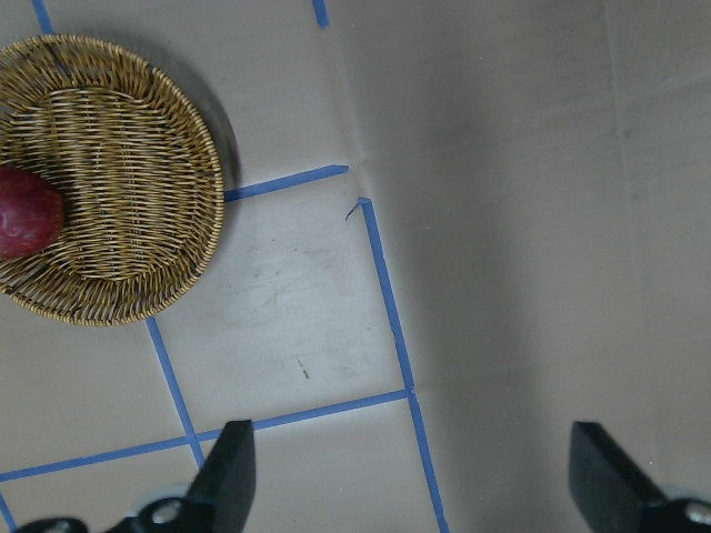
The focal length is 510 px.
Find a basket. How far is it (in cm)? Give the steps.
Location: (123, 189)
Edges: (112, 44), (112, 324)
Apparent span = 324 - 44 = 280 px
Actual span ≈ 24.4 cm
Depth = focal length × actual span / apparent span = 510 × 24.4 / 280 = 44.4 cm
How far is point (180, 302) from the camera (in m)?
0.50
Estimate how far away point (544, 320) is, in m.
0.51
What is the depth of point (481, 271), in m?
0.49
